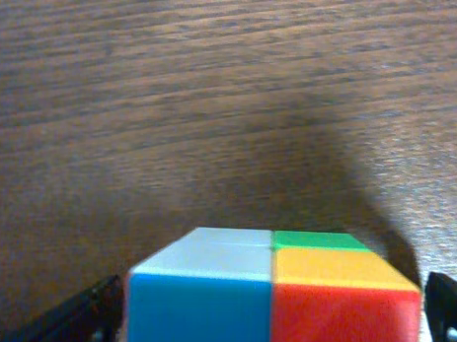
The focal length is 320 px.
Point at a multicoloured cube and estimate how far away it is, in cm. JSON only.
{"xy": [242, 291], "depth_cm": 5.1}
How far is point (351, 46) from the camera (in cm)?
10.2
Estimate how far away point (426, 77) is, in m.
0.102
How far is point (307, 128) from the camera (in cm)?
10.2
